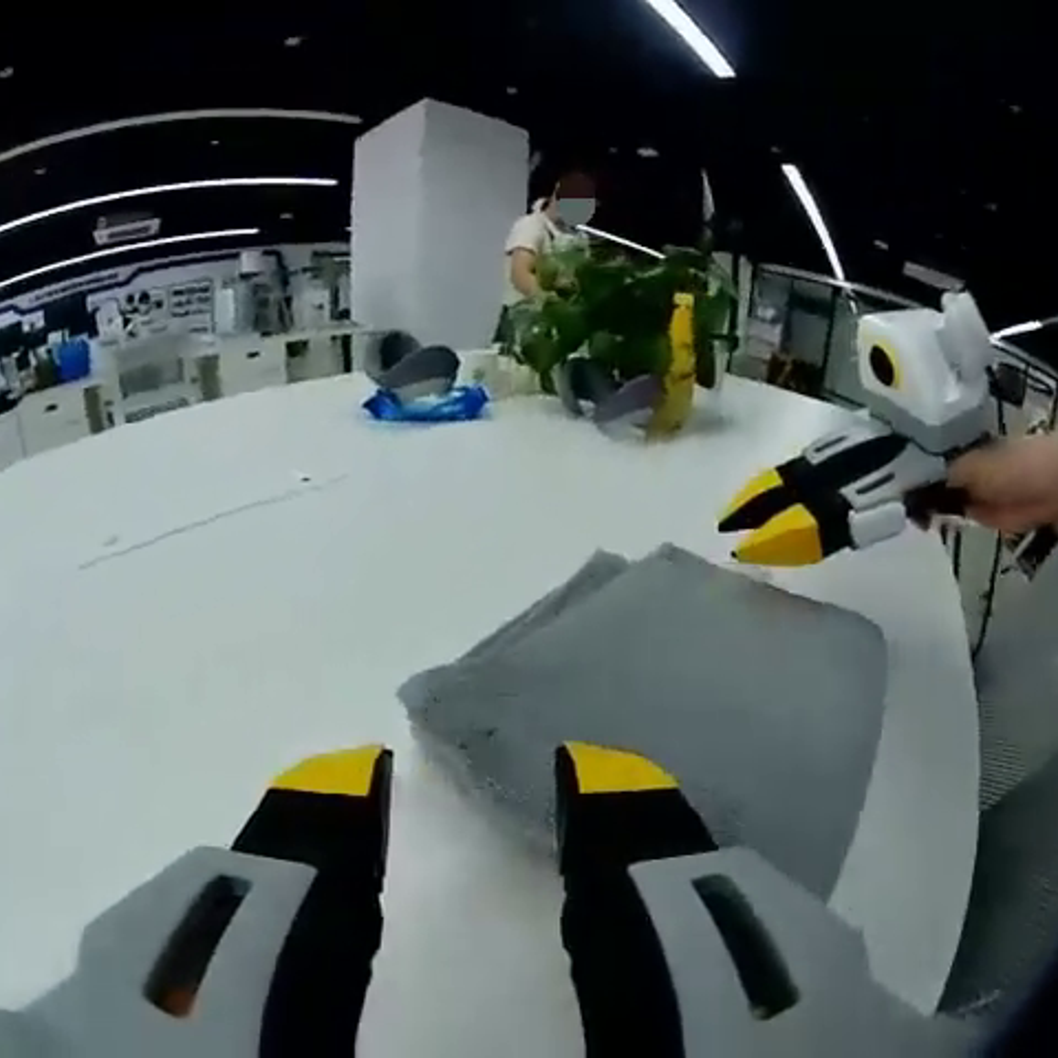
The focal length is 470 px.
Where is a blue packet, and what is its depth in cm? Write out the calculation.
Location: (466, 402)
Endpoints: (362, 407), (488, 403)
Apparent span = √((488 - 362)² + (407 - 403)²) = 126 px
True span ≈ 18.2 cm
Depth = focal length · true span / apparent span = 470 · 18.2 / 126 = 67.9 cm
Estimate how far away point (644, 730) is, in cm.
16.1
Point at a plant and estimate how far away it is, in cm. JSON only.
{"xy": [607, 303], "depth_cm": 61.7}
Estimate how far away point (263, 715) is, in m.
0.19
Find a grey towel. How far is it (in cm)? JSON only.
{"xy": [743, 684], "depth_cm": 18.1}
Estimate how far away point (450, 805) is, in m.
0.16
